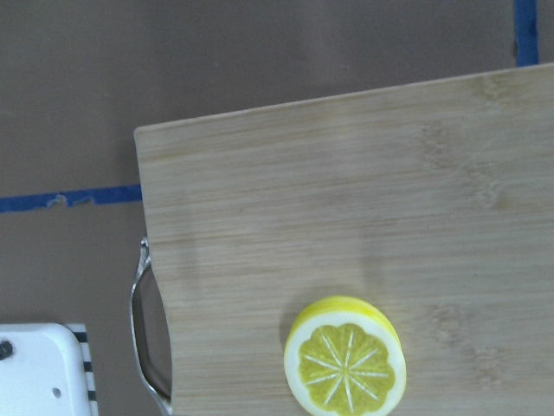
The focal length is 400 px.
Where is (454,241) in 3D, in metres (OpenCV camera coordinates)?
(0.089, 0.018, 0.203)

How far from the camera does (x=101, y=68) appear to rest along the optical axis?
23.7 cm

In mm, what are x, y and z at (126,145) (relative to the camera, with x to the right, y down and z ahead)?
(-90, -37, 239)

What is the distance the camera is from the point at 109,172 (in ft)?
0.797

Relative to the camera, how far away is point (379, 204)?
20.7 centimetres

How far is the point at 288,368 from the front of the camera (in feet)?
0.690

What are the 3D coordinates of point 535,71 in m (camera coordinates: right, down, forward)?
(0.122, -0.064, 0.190)

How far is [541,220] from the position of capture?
19.5 cm

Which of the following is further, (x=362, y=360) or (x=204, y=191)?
(x=204, y=191)

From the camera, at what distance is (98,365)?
0.257 meters

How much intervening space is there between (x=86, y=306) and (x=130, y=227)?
0.060m

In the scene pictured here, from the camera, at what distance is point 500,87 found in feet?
0.631

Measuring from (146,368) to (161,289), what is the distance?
0.057m

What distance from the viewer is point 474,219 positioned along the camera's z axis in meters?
0.200

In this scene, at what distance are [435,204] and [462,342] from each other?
7.4cm

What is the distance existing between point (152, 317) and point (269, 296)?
0.081 metres

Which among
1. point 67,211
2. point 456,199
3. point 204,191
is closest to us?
point 456,199

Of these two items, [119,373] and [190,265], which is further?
[119,373]

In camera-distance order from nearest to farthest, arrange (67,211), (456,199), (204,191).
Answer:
(456,199)
(204,191)
(67,211)

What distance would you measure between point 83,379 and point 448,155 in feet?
0.854

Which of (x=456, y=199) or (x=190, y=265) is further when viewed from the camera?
(x=190, y=265)

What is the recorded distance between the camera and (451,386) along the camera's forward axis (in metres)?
0.212

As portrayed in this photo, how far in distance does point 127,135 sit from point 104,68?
0.138 feet
